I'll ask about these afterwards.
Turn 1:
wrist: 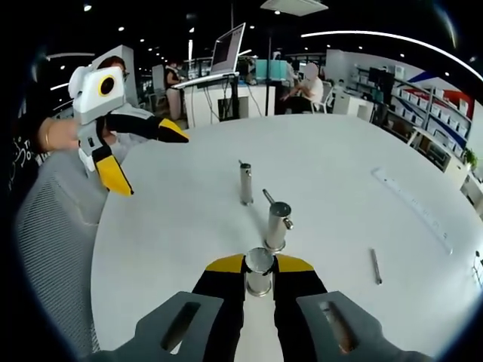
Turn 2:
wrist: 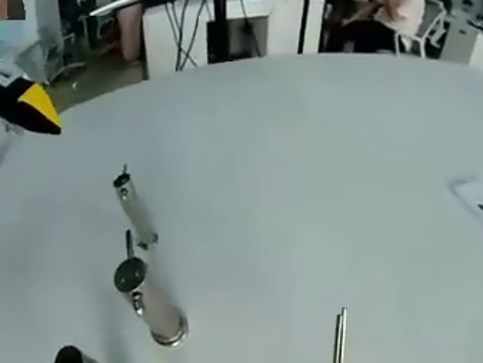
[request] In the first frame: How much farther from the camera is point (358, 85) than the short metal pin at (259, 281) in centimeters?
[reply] by 335.8 centimetres
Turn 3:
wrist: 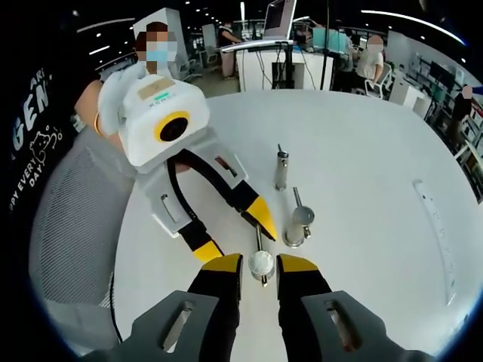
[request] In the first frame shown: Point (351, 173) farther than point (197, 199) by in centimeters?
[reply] By about 5.9 centimetres.
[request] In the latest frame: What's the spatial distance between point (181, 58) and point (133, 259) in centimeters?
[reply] approx 444.1 centimetres
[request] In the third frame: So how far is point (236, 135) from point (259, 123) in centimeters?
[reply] 6.6 centimetres or so.
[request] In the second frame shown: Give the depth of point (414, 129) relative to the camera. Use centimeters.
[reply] Looks like 35.7 centimetres.
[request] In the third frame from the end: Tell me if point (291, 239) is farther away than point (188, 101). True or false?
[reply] False
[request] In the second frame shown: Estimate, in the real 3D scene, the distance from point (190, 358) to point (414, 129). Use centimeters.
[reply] roughly 37.4 centimetres
